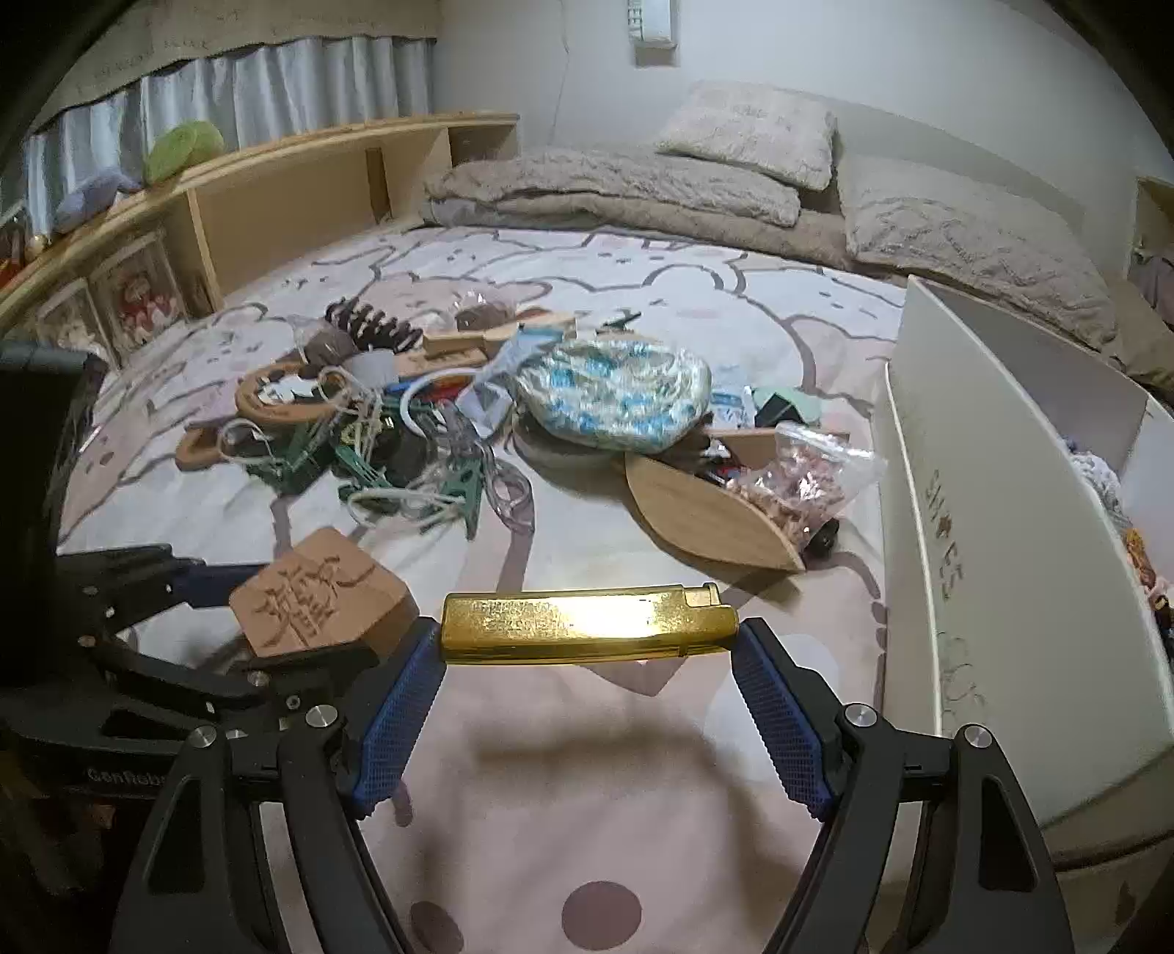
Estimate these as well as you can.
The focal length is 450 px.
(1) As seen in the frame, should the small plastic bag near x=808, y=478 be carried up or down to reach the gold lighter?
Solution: down
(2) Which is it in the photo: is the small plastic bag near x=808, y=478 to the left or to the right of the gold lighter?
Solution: right
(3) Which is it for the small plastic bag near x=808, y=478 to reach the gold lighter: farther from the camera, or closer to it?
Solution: closer
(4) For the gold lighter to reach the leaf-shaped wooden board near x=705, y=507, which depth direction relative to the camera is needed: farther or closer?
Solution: farther
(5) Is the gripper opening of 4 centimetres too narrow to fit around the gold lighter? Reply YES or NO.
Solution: NO
